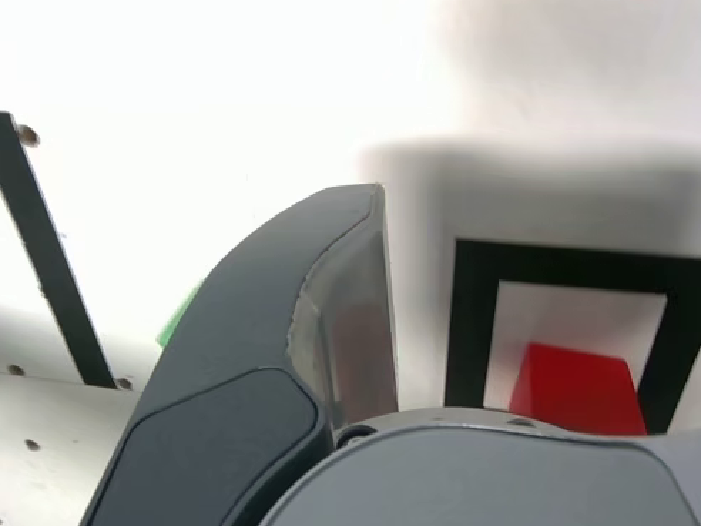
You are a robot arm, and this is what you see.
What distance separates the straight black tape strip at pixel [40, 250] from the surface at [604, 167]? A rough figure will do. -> 24 cm
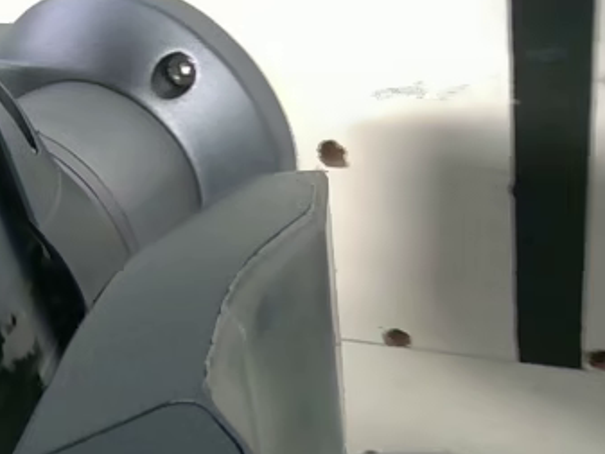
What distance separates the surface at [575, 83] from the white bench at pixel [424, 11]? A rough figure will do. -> 4 cm
